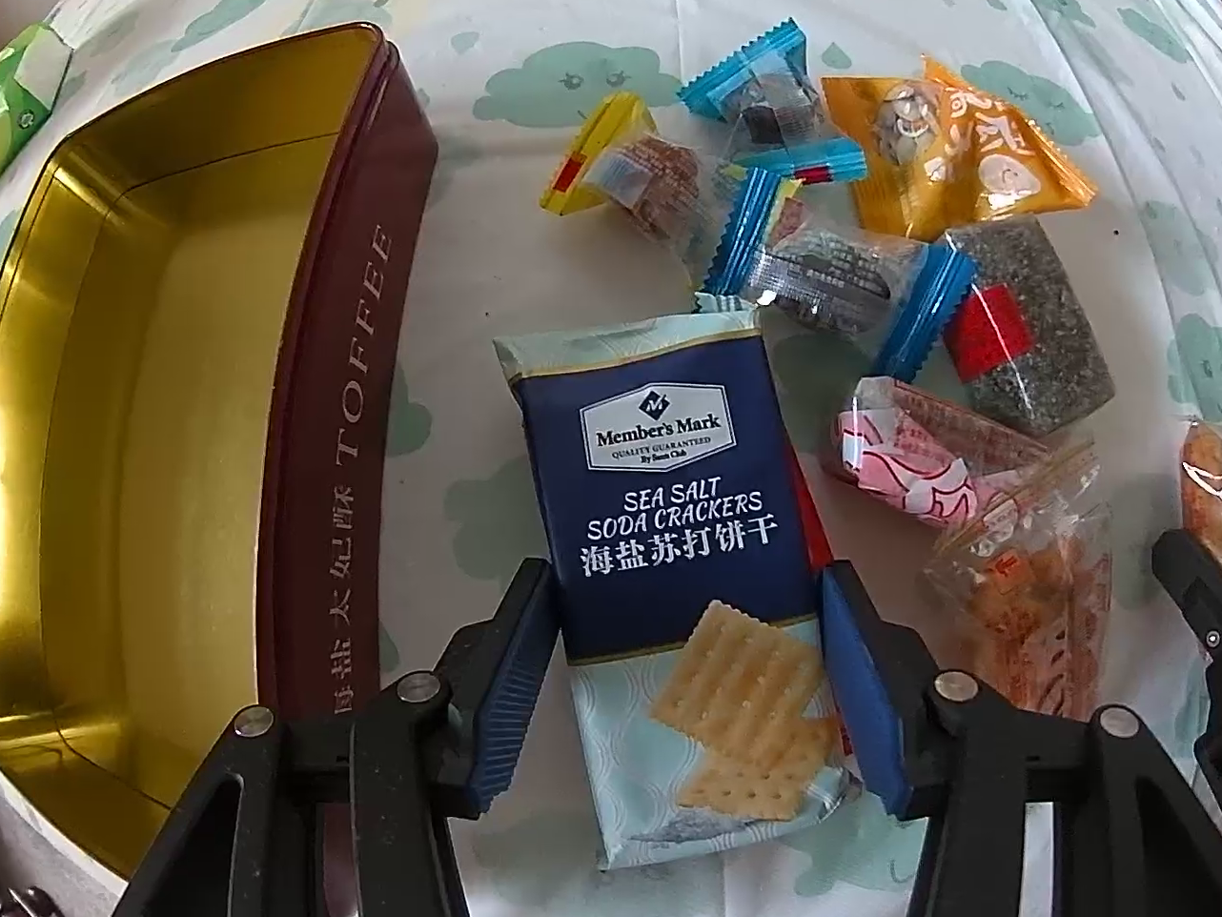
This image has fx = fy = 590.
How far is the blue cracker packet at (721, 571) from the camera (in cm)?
11.4
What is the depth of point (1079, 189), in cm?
13.3
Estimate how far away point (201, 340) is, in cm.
14.3
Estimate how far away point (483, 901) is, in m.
0.114
